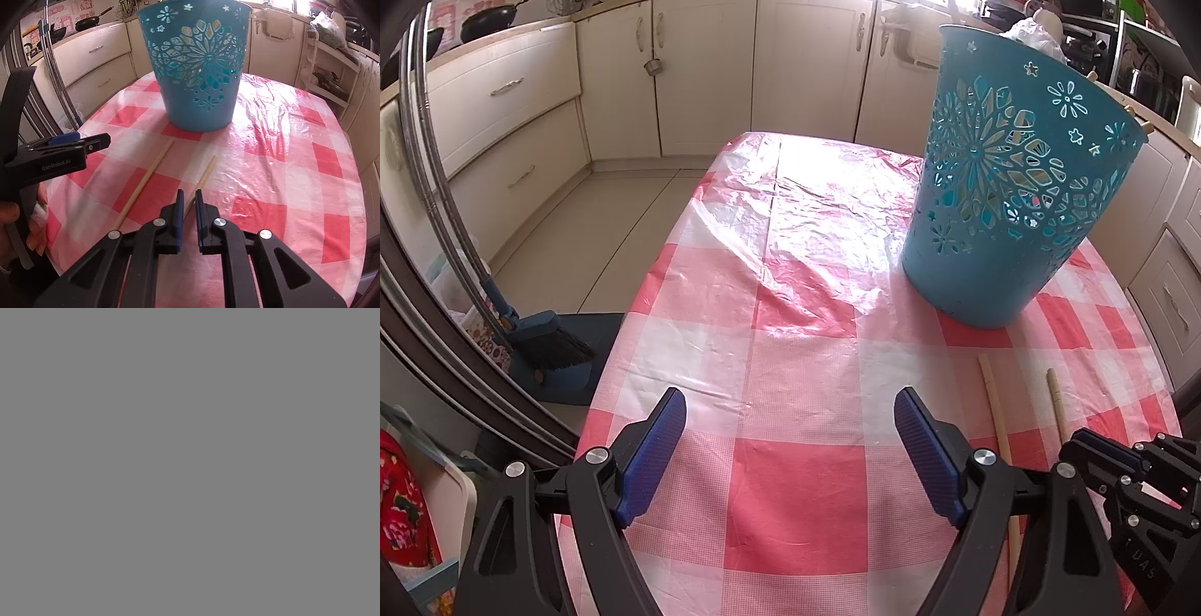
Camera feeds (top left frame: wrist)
depth to the teal cut-out basket at <197, 78> (cm) = 12.3
the spot at pixel <228, 38>-the spot at pixel <202, 171> closer to camera = spot at pixel <228, 38>
the spot at pixel <212, 238> camera distance (cm) = 6.9
estimated depth of the spot at pixel <79, 189> (cm) = 14.0
true distance the spot at pixel <202, 171> to the teal cut-out basket at <197, 78> (cm) = 9.3
range to the spot at pixel <191, 208> (cm) = 12.5
